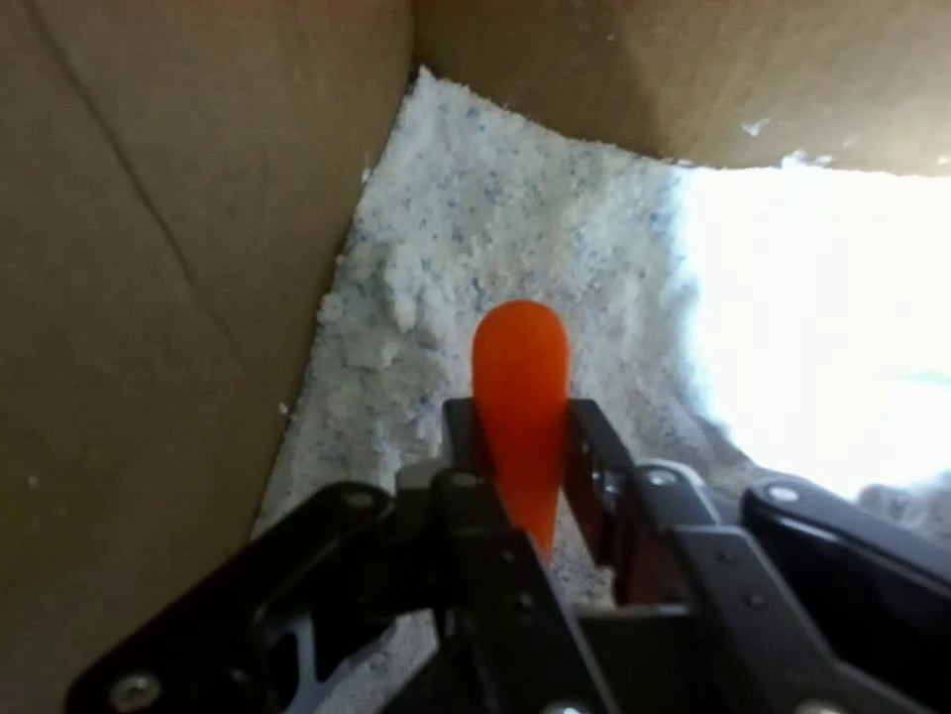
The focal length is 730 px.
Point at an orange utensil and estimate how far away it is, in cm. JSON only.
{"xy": [521, 347], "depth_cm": 15.4}
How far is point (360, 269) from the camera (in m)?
0.18
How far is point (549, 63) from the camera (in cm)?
16.8
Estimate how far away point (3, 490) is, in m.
0.09
